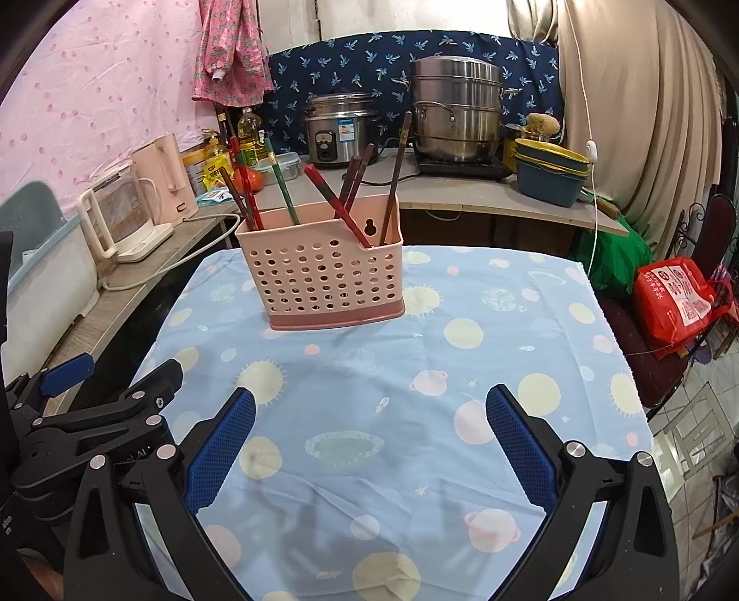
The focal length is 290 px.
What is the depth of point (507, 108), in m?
0.79
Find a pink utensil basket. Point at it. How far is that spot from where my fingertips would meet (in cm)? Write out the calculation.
Where the fingertips would meet: at (373, 389), depth ≈ 12.9 cm
Pink utensil basket: at (314, 276), depth ≈ 32.3 cm
Ahead = object depth - fingertip depth = 32.3 - 12.9 = 19.4 cm
Right of the fingertips ≈ -6.7 cm
Down from the fingertips ≈ -7.6 cm
Distance = √(ahead² + right² + down²) = √(19.4² + (-6.7)² + (-7.6)²) = 21.9 cm
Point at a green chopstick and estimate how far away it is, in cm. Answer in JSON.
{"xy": [278, 172], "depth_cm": 30.4}
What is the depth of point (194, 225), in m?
0.57
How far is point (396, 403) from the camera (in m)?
0.28
